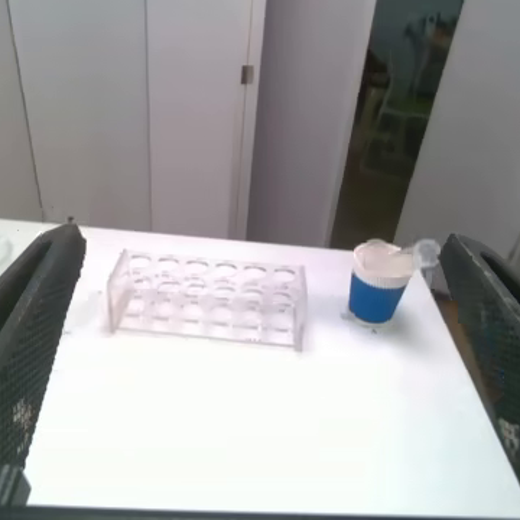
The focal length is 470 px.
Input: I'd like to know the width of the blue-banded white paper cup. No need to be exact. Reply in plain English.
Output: The breadth of the blue-banded white paper cup is about 7 cm.
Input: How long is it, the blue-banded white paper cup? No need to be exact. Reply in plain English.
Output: Judging from the image, the blue-banded white paper cup is about 10 cm long.
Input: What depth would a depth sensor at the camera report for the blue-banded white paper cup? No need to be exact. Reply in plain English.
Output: The blue-banded white paper cup has a depth from the camera of 57 cm.
